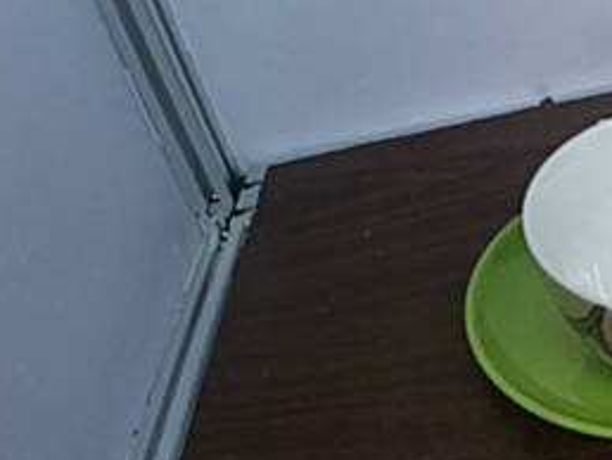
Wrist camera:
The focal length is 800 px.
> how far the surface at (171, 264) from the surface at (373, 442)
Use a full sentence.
Measured in 3D, the distance from the surface at (171, 264) to the surface at (373, 442) is 23.1 centimetres.
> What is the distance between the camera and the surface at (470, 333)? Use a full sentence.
In camera coordinates, the surface at (470, 333) has a depth of 29.5 centimetres.
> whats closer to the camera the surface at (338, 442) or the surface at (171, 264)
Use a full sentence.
Checking the surface at (338, 442) against the surface at (171, 264), the one with less depth is the surface at (338, 442).
